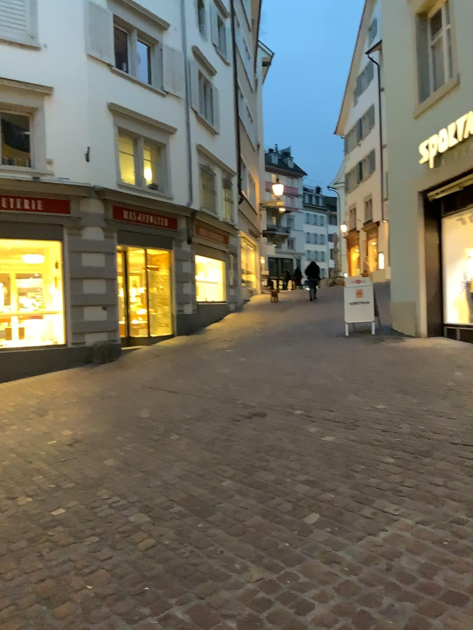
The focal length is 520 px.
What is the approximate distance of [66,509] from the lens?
130 inches

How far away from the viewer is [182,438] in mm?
4488

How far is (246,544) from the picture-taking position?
2557 millimetres

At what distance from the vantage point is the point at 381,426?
13.3 ft

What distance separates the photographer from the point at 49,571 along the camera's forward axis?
2.58 meters

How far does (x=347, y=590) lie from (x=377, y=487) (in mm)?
981

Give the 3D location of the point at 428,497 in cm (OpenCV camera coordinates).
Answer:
(103, 101, 278)

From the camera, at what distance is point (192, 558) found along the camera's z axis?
2486 millimetres

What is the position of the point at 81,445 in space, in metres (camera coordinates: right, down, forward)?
(-1.39, 1.24, 4.71)

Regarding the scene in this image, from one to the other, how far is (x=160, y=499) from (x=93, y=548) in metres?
0.58

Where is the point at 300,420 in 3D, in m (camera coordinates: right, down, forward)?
(0.56, 0.96, 4.47)

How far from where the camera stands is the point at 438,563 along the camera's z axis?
2.18 metres

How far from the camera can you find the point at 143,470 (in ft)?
12.6

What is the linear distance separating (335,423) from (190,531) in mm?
1853

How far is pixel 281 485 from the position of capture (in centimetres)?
321
